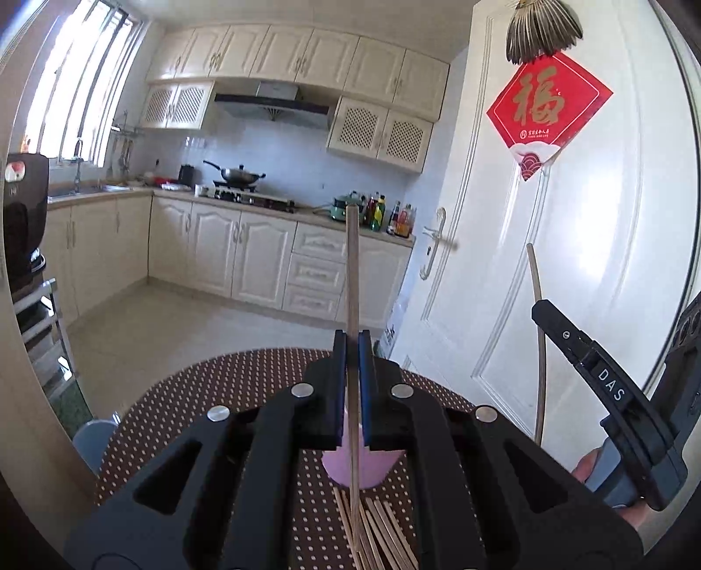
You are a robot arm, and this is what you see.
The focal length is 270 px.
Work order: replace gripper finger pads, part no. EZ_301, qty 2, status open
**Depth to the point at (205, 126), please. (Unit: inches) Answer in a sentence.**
That's 68.5 inches.

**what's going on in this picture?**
A black gripper holds a thin wooden stick over a dotted tabletop with a pink container and more sticks, with white cabinets and a stove behind.

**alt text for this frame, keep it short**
Gripper holding a wooden stick upright

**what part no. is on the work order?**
EZ_301

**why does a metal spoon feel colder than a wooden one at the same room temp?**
Metal conducts heat away from your hand faster than wood does.

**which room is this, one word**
Kitchen

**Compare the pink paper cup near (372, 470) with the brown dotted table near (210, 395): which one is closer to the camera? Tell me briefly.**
The pink paper cup.

